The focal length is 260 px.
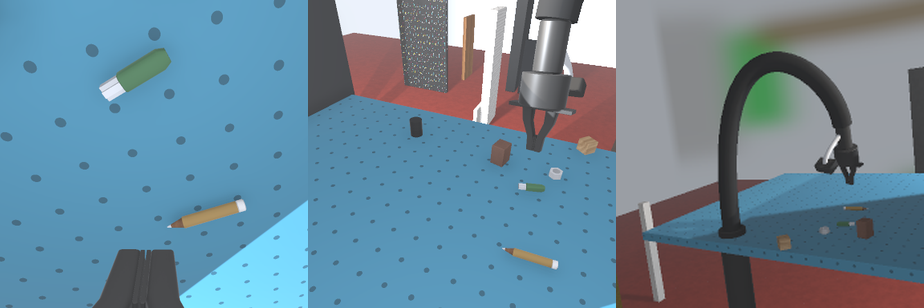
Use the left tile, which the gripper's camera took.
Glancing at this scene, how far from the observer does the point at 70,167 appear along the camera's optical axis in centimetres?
23.3

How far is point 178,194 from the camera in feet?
0.849

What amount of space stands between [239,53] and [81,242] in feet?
0.800

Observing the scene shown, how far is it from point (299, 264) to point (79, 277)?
0.978 feet

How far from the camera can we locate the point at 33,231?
10.77 inches

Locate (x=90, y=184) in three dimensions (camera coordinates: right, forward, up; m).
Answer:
(-0.058, 0.245, -0.028)

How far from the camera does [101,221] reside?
27.2cm

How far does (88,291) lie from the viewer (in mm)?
342

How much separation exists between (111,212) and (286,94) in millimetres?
197

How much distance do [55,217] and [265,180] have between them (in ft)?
0.703

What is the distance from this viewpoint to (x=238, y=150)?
23.3cm

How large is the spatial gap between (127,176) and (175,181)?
0.150ft

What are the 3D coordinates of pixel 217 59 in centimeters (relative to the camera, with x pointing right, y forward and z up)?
(4.6, 18.7, 6.9)

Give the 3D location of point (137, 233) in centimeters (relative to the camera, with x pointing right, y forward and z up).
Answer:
(-1.8, 28.7, -8.8)

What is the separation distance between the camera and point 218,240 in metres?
0.305

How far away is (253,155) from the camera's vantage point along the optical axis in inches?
9.36

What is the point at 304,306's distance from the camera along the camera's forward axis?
0.425 m

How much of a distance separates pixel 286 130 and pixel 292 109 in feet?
0.067
